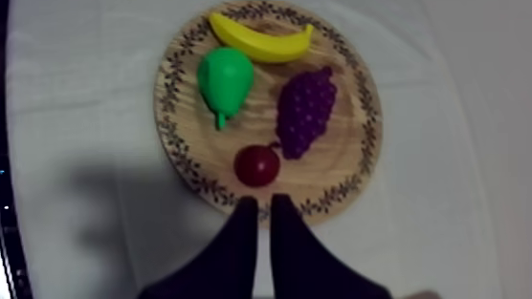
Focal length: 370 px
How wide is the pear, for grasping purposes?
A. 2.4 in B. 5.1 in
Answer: A. 2.4 in
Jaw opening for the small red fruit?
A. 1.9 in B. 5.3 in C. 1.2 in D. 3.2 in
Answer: A. 1.9 in
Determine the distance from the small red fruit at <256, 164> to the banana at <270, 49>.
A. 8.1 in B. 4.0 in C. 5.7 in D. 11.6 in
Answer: C. 5.7 in
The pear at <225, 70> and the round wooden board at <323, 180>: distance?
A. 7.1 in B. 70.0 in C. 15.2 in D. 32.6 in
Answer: A. 7.1 in
